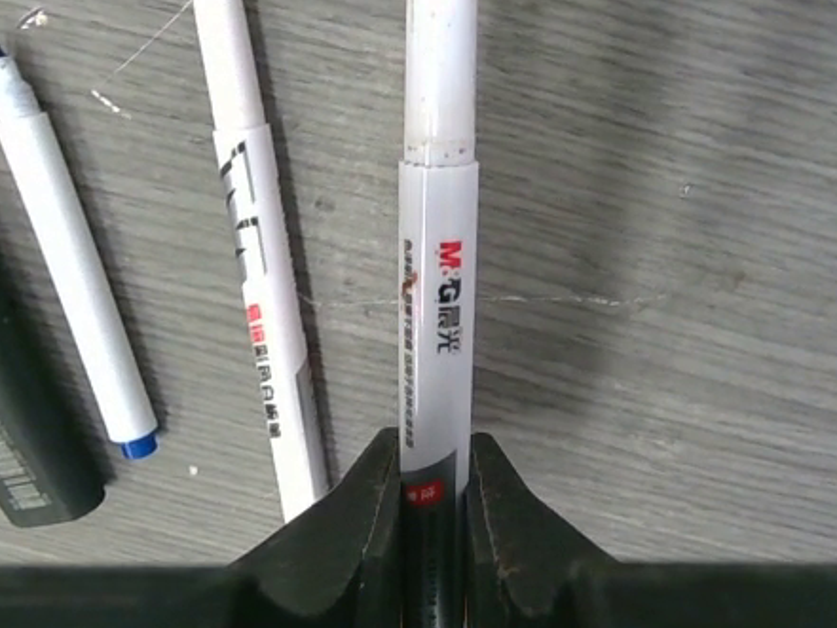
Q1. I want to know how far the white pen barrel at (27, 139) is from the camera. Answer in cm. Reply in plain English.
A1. From where the picture was taken, the white pen barrel at (27, 139) is about 13.4 centimeters away.

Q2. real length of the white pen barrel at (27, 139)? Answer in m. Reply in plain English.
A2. Taking its longest dimension, the white pen barrel at (27, 139) measures about 0.066 meters.

